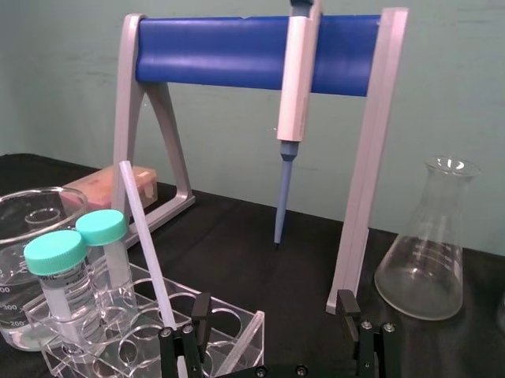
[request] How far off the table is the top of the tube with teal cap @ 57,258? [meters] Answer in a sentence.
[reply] Measured up from the table, the highest point of the tube with teal cap @ 57,258 is at 0.129 m.
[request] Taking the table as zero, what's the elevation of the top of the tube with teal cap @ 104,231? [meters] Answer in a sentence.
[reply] The top of the tube with teal cap @ 104,231 is 0.128 m above the table.
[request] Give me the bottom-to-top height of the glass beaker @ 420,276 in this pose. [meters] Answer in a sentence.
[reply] The glass beaker @ 420,276 rises 0.152 m from the table.
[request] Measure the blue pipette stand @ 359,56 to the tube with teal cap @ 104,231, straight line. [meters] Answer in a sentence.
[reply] The 3D distance between the blue pipette stand @ 359,56 and the tube with teal cap @ 104,231 comes to 0.253 m.
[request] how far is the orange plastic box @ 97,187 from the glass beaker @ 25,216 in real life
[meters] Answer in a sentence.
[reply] A string stretched from the glass beaker @ 25,216 to the orange plastic box @ 97,187 would measure 0.173 m.
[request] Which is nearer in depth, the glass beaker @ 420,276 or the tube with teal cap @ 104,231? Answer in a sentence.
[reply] Of the tube with teal cap @ 104,231 and the glass beaker @ 420,276, the one nearer the lens is the tube with teal cap.
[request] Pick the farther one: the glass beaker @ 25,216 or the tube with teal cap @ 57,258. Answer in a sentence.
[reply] Between the glass beaker @ 25,216 and the tube with teal cap @ 57,258, the more distant from the lens is the glass beaker.
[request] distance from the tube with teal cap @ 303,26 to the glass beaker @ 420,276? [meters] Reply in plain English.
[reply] Straight-line distance, the tube with teal cap @ 303,26 to the glass beaker @ 420,276: 0.250 m.
